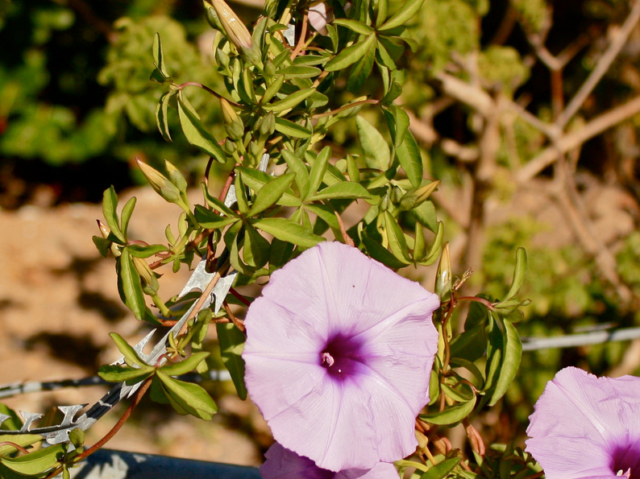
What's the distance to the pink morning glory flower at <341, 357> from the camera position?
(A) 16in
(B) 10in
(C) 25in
A
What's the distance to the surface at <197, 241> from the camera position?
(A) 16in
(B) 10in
A
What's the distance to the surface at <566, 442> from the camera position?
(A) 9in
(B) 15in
B
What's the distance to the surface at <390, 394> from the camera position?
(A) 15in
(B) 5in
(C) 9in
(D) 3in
A
